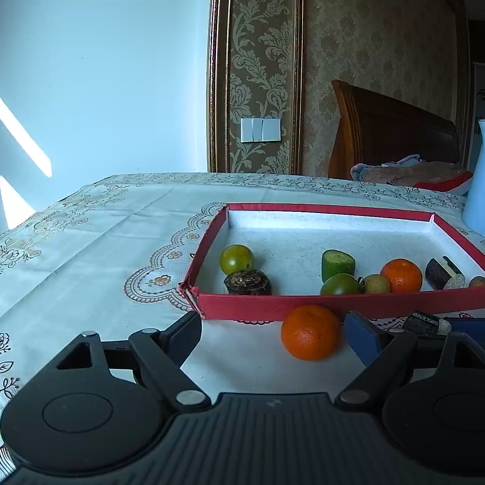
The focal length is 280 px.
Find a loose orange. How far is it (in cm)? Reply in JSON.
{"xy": [309, 332], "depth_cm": 17.8}
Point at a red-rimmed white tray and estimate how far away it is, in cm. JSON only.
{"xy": [347, 303], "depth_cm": 20.8}
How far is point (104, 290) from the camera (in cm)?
24.6
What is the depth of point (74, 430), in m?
0.039
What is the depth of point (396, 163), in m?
1.396
